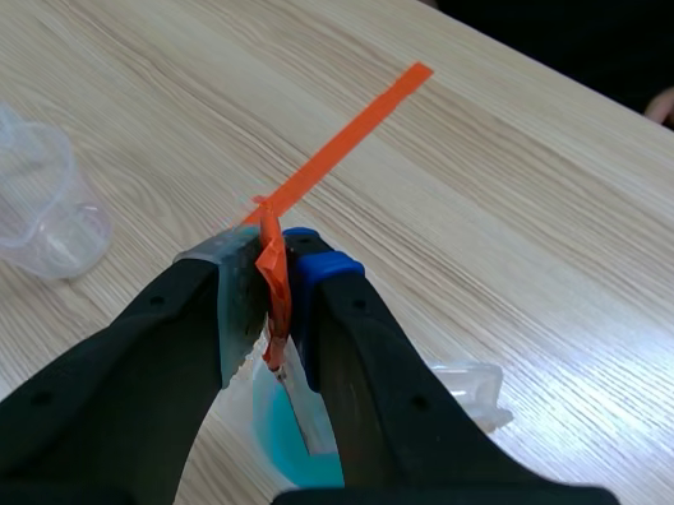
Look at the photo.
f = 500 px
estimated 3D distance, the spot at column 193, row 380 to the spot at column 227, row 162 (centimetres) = 34.2
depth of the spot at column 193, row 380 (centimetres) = 9.5
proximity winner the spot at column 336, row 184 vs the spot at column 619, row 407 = spot at column 619, row 407
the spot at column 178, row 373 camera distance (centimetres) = 8.8
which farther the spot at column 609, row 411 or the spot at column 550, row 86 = spot at column 550, row 86
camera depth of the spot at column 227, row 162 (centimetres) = 41.5
